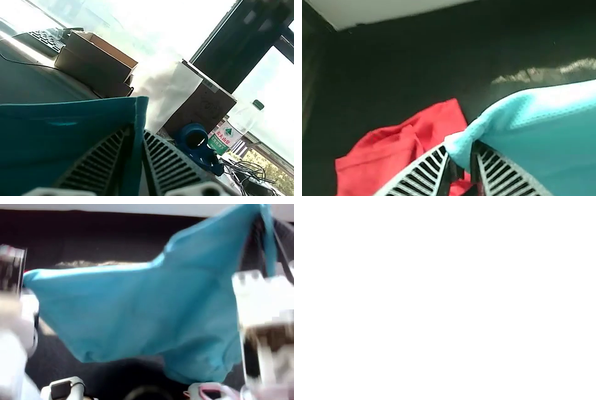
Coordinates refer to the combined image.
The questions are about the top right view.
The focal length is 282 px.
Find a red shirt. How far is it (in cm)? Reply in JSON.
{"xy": [397, 154], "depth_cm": 42.3}
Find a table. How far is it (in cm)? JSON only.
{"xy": [478, 42], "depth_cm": 51.9}
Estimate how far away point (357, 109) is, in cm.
53.1
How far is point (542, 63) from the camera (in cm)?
45.3
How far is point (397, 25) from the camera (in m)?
0.618
